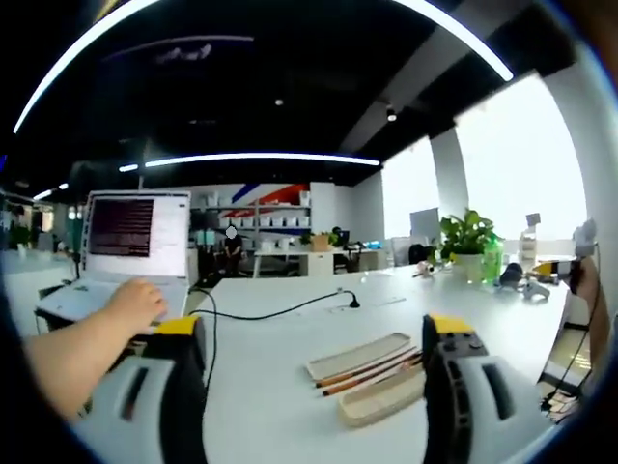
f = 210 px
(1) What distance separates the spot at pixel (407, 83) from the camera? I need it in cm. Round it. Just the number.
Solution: 178
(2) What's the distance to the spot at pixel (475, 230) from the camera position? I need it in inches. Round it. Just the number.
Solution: 30
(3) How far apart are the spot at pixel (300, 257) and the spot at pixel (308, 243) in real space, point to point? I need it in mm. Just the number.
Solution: 318
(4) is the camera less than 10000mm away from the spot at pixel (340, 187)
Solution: yes
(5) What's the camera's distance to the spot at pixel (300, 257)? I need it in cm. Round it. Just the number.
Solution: 335
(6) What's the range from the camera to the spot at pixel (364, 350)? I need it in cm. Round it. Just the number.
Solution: 36
